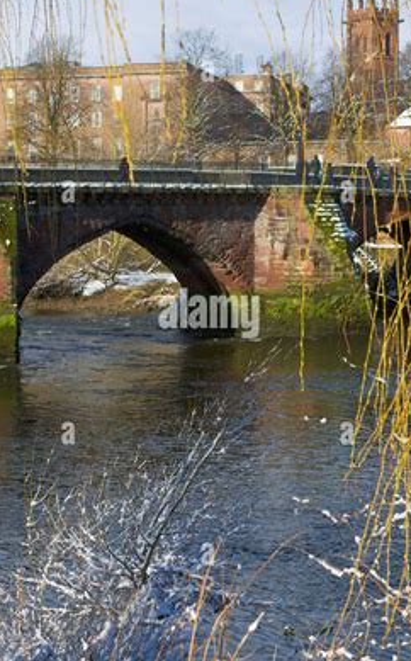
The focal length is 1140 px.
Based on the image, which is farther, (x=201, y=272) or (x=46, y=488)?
(x=201, y=272)

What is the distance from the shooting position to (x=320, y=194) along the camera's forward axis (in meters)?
2.25

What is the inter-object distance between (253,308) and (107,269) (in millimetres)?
12058

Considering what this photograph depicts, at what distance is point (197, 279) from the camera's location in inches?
1524

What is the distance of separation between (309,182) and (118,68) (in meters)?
33.3

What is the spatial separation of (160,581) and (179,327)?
95.7 ft

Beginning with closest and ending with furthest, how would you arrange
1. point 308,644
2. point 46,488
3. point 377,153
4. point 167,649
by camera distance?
point 377,153 → point 167,649 → point 308,644 → point 46,488

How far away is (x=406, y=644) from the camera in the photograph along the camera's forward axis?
28.2ft

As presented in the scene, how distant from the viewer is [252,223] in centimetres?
3709

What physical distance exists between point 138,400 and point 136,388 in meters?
1.55

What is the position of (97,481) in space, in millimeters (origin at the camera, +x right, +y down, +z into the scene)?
(-1545, 2166, 16303)

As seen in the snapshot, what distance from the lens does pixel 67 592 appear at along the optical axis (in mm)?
8484

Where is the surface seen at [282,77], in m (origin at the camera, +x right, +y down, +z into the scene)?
(0.15, -0.49, 2.24)

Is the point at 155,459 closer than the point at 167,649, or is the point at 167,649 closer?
the point at 167,649

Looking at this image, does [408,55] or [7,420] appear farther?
[7,420]

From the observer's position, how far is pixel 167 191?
35331 mm

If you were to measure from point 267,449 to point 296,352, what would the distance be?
15.5 m

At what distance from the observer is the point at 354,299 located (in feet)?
114

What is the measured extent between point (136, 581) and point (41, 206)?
2114 centimetres

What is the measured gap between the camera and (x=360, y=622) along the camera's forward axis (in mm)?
9528

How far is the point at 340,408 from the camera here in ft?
70.6

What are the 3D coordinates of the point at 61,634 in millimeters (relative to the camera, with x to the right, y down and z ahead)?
(-976, 2068, 7715)

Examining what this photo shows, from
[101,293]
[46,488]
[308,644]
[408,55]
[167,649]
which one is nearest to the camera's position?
[408,55]
